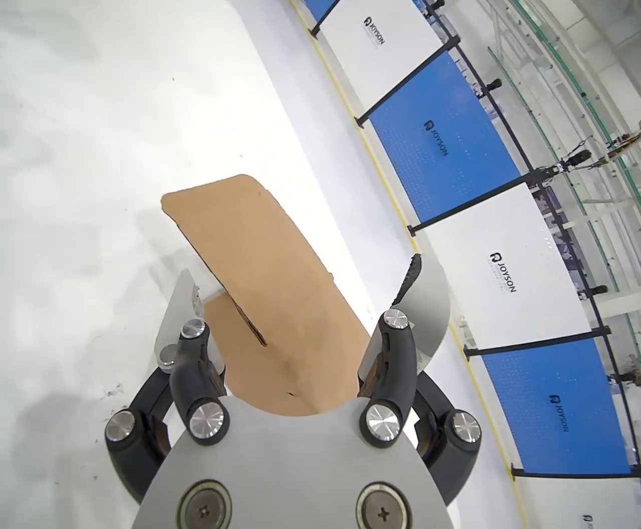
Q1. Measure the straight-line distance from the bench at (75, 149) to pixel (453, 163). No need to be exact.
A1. Around 101 inches.

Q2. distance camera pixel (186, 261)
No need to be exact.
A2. Around 8 inches.

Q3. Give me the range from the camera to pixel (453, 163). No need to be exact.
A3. Around 83 inches.

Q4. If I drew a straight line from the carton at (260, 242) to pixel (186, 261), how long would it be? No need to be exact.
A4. Around 3 inches.

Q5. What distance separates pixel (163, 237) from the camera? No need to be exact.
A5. Around 8 inches.

